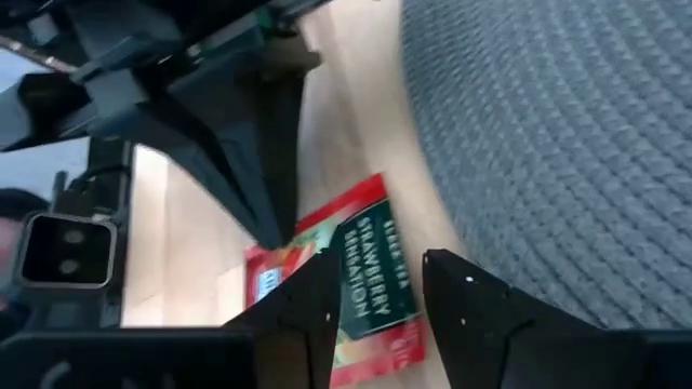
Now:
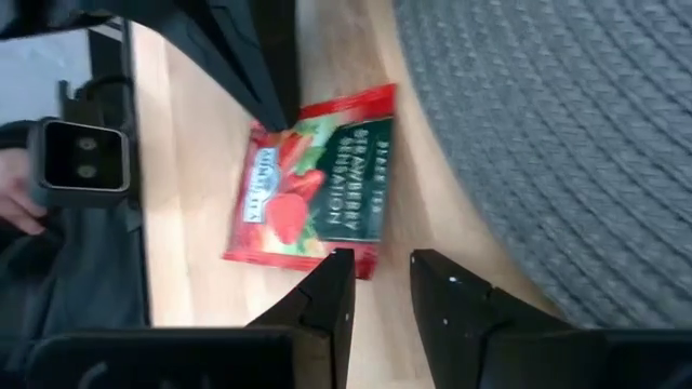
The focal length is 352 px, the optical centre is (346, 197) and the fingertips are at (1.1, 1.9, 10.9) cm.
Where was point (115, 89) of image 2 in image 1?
[112, 178]
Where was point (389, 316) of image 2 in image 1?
out of view
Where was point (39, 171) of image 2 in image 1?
[17, 267]
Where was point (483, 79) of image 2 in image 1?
[487, 151]
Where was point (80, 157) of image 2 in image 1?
[64, 252]
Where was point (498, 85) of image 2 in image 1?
[501, 158]
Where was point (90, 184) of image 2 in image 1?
[70, 279]
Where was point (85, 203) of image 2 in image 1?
[60, 298]
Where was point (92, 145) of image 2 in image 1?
[78, 238]
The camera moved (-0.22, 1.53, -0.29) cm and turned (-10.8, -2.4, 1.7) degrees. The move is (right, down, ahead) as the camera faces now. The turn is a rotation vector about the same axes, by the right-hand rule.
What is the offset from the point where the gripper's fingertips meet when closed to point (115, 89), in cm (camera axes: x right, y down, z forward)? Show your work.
Match in image 1: (112, 178)
Lens distortion: too large to triangulate
Depth by eye: about 25.4 cm
Right of the camera: about -16.9 cm
Down from the camera: about -7.9 cm
From the fingertips = (right, down, depth) - fingertips = (-16.9, -7.9, 25.4) - (1.1, 1.9, 10.9) = (-18.0, -9.8, 14.5) cm
Would closing now pinch that exact spot? no
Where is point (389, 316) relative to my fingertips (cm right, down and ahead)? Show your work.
Match in image 1: out of view, so can't triangulate
Depth by eye: about 11.6 cm
Right of the camera = (x - centre x) * depth / focal length = (389 - 346) * 11.6 / 352 = 1.4 cm
Down from the camera = (y - centre y) * depth / focal length = (316 - 197) * 11.6 / 352 = 3.9 cm
From the fingertips = (right, down, depth) - fingertips = (1.4, 3.9, 11.6) - (1.1, 1.9, 10.9) = (0.3, 2.0, 0.7) cm
Would closing now pinch that exact spot? no
